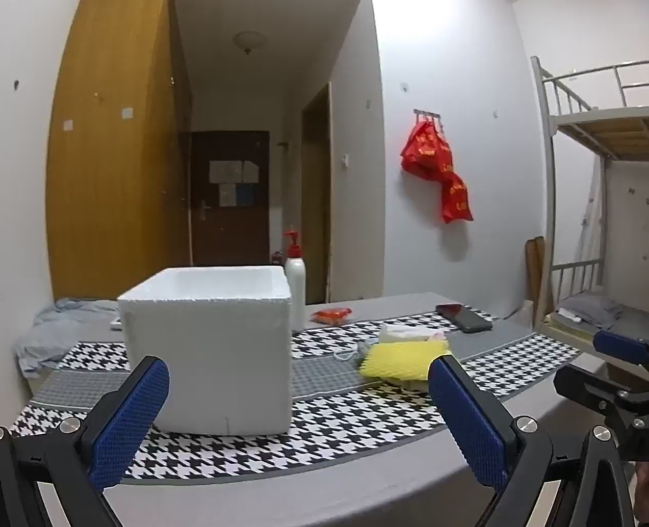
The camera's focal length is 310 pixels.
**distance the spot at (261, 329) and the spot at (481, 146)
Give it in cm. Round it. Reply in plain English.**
Measured in 3D, the distance from the spot at (261, 329) to the spot at (481, 146) is 210 cm.

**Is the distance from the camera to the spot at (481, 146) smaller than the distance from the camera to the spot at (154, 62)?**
no

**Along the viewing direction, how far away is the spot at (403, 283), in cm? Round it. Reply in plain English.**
In camera coordinates, the spot at (403, 283) has a depth of 177 cm.

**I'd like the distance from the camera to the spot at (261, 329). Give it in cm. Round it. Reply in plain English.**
From the viewpoint of this photo, the spot at (261, 329) is 28 cm away.

